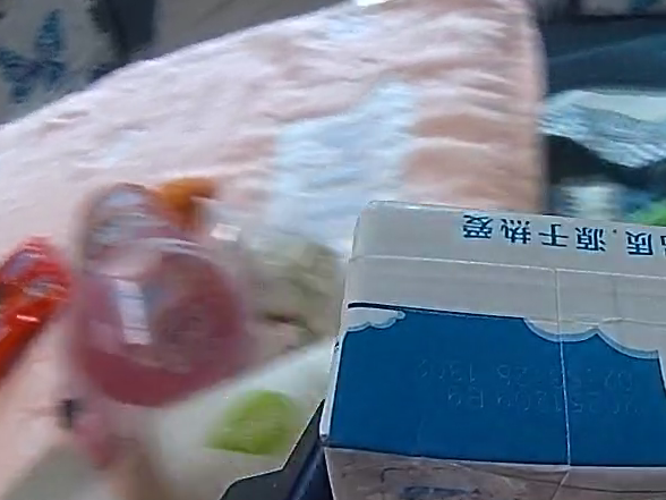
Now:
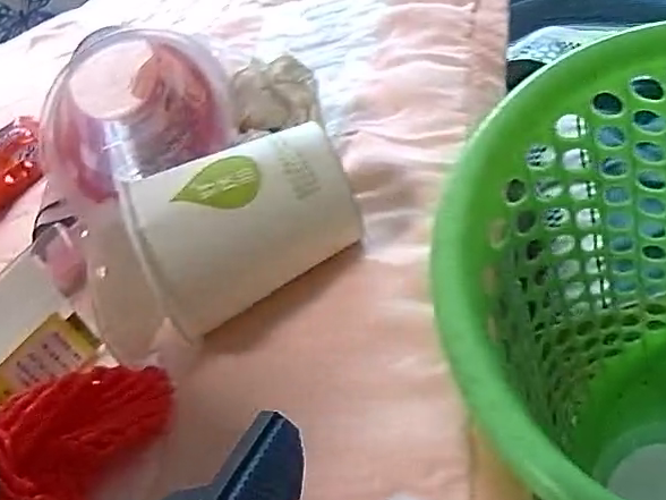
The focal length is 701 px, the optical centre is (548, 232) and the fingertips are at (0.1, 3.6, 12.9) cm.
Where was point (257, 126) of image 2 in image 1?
[282, 319]
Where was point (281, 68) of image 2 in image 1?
[305, 253]
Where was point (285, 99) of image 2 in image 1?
[311, 289]
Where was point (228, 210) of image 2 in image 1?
[259, 455]
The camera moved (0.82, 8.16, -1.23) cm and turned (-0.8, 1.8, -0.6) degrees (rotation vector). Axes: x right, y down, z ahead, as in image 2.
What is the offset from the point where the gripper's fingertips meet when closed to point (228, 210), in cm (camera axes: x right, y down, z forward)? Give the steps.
Match in image 1: (259, 455)
Lens distortion: too large to triangulate
Depth by eye: about 23.0 cm
Right of the camera: about -11.4 cm
Down from the camera: about -0.8 cm
Offset = (right, down, depth) - fingertips = (-11.4, -0.8, 23.0) - (0.1, 3.6, 12.9) = (-11.5, -4.4, 10.1) cm
Between the fingers? no
